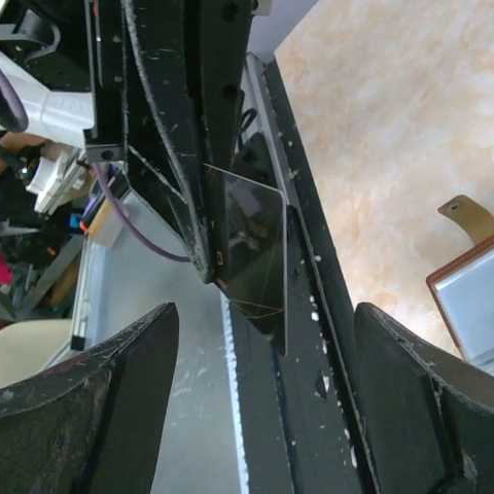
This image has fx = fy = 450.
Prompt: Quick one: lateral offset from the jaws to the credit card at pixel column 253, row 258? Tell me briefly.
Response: Best guess: 5 millimetres left.

